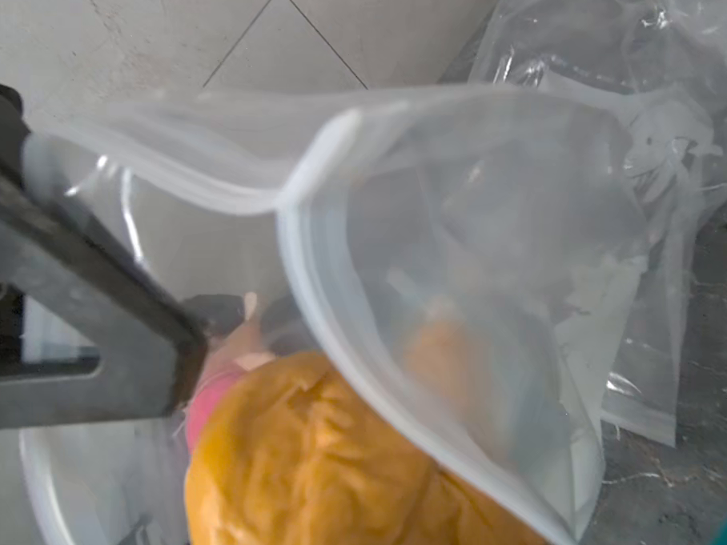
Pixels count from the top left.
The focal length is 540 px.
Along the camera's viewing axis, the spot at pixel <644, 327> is 27.7 centimetres out.
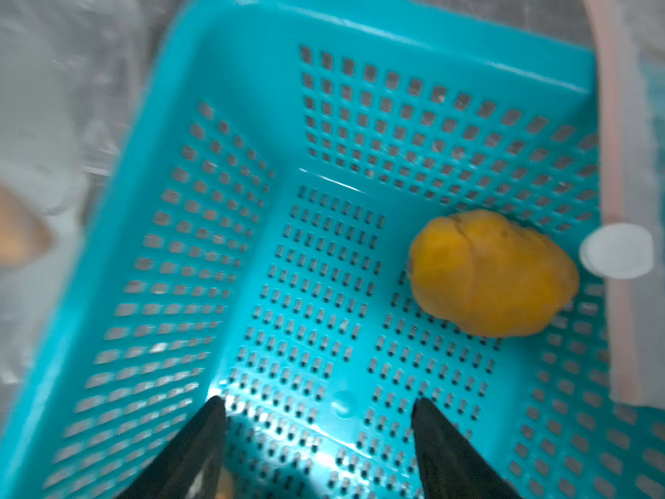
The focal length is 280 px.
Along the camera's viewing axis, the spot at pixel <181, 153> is 12.4 centimetres out.
